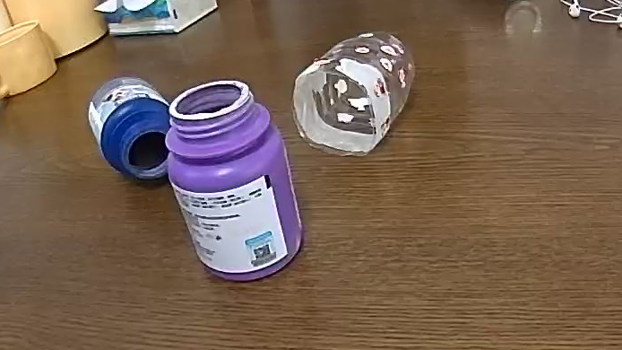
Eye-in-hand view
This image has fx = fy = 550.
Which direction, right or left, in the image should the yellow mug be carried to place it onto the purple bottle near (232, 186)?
Right
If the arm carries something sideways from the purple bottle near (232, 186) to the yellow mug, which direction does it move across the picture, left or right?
Left
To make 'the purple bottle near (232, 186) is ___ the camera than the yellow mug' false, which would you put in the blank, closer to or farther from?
Farther from
